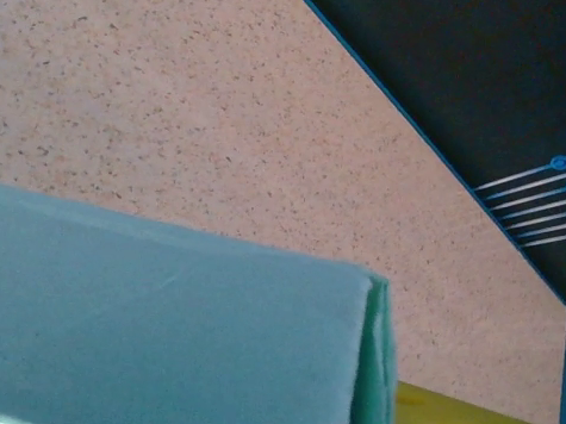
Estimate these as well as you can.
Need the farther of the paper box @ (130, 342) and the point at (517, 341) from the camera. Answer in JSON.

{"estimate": "point at (517, 341)"}

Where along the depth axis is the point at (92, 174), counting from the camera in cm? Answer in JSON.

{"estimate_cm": 26.4}

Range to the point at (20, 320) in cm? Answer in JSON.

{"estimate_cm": 7.1}

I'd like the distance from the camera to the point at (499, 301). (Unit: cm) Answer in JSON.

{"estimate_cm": 51.0}

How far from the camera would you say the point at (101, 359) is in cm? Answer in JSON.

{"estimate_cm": 6.7}

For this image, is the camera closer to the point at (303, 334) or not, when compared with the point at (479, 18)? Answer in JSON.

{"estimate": true}

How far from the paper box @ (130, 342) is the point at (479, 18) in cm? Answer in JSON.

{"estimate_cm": 42.6}

